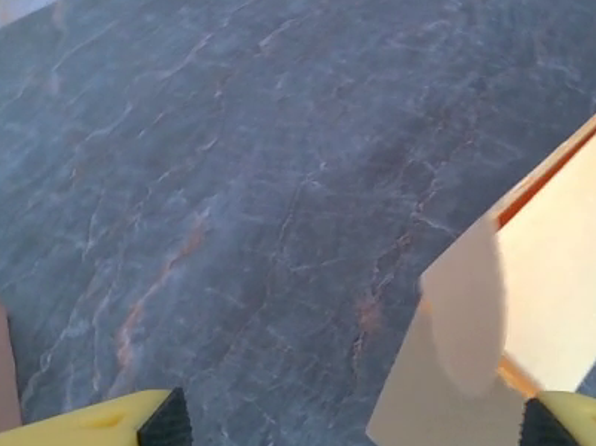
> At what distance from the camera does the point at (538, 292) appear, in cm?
14.3
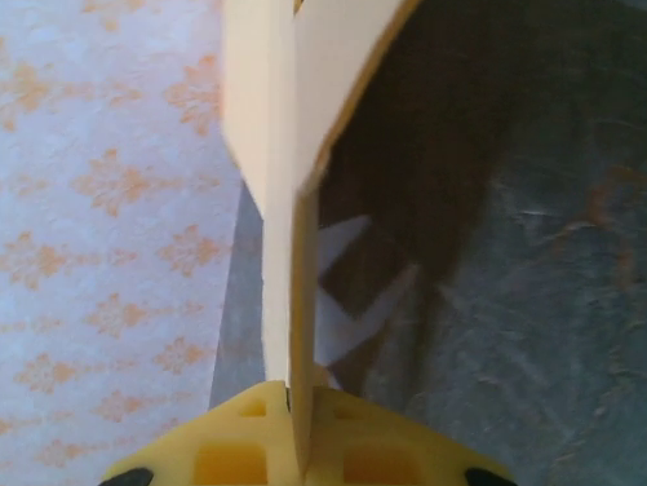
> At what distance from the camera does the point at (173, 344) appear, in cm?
50.3
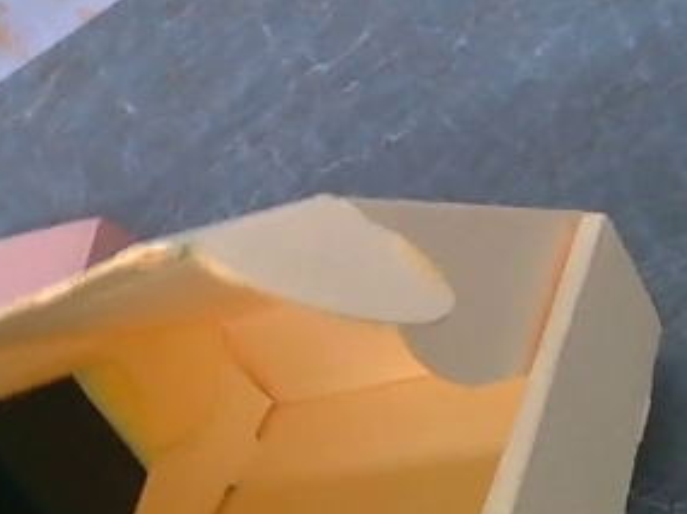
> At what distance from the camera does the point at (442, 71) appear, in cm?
36.6
